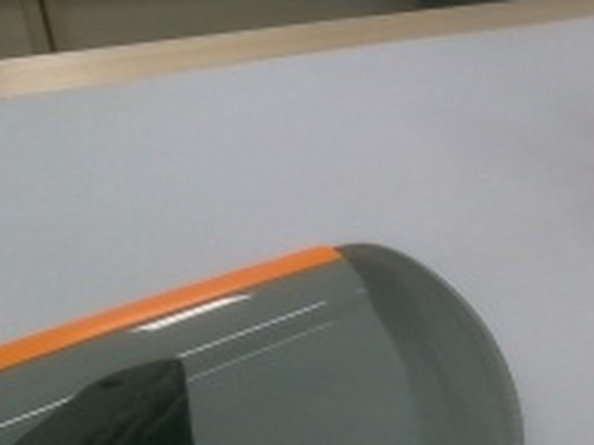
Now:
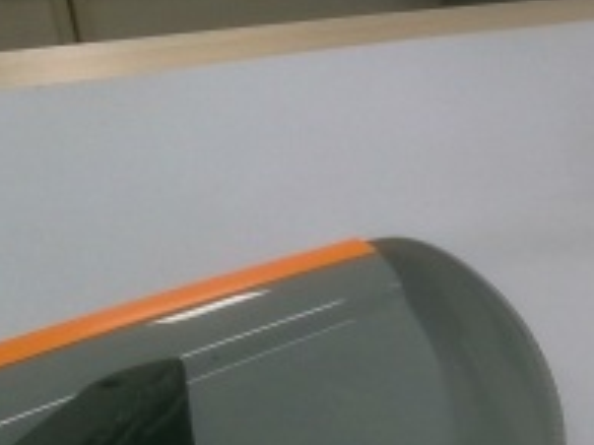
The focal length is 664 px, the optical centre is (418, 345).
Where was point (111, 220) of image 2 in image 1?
[78, 233]
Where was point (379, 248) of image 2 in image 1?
[345, 254]
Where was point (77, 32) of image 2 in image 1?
[52, 41]
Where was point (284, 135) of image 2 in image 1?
[254, 143]
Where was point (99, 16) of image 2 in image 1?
[73, 25]
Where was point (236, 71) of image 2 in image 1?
[206, 79]
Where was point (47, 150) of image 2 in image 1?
[14, 163]
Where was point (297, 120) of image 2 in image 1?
[266, 127]
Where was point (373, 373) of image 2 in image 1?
[338, 381]
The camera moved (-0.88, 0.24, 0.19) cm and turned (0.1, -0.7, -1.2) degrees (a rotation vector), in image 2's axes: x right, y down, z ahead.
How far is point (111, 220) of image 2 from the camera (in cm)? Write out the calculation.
Match in image 1: (78, 233)
Lens distortion: small
Without the rotation = (78, 233) rotated by (-0.1, 0.7, 1.2) degrees = (91, 228)
Shift in x = 91 - 111 = -20 px
Pixels from centre = 91 - 418 = -327 px
Depth = (focal length × move right - pixels from centre × move ahead) / shift = (664 × (-0.88) - (-327) × 0.19) / (-20) = (-584.32 - (-62.13)) / (-20) = -522.19 / (-20) = 26.1 cm
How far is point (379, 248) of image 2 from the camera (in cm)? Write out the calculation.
Match in image 1: (345, 254)
Lens distortion: small
Without the rotation = (345, 254) rotated by (-0.1, 0.7, 1.2) degrees = (355, 254)
Shift in x = 355 - 379 = -24 px
Pixels from centre = 355 - 418 = -63 px
Depth = (focal length × move right - pixels from centre × move ahead) / shift = (664 × (-0.88) - (-63) × 0.19) / (-24) = (-584.32 - (-11.97)) / (-24) = -572.35 / (-24) = 23.8 cm
